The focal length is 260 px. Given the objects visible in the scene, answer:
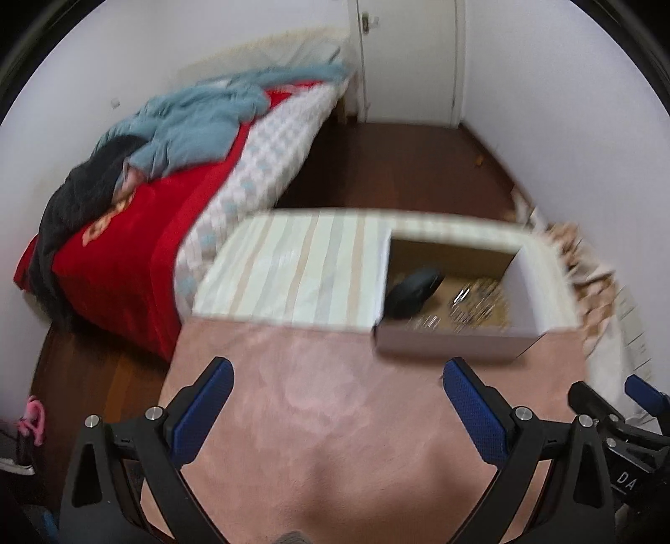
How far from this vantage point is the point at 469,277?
12.58 inches

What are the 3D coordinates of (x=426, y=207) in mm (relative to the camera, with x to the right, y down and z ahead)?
(428, -366, 1139)

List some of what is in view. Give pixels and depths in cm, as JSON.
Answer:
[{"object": "striped cloth", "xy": [293, 268], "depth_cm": 36.9}, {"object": "white cardboard box", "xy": [457, 345], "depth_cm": 23.7}, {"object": "bed", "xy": [138, 234], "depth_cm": 37.8}, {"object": "black watch", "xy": [413, 289], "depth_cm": 27.0}, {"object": "pink mat", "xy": [335, 440], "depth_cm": 22.7}]

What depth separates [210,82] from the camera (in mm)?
1516

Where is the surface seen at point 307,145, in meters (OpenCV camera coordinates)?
(-0.093, -0.437, 0.723)

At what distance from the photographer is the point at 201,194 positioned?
44.0 centimetres

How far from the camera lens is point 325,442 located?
226 millimetres

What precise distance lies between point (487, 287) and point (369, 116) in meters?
2.239

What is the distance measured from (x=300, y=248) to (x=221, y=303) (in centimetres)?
14.6

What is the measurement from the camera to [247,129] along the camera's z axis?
65.6cm

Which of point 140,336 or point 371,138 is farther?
point 371,138

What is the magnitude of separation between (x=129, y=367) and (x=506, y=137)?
229.6 centimetres

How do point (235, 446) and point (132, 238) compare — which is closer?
point (235, 446)

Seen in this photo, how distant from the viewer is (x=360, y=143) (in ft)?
5.392

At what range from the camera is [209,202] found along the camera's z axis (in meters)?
0.444

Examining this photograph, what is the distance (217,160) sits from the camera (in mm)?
534

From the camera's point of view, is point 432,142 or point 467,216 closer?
point 467,216

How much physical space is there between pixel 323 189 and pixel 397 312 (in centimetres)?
113.5
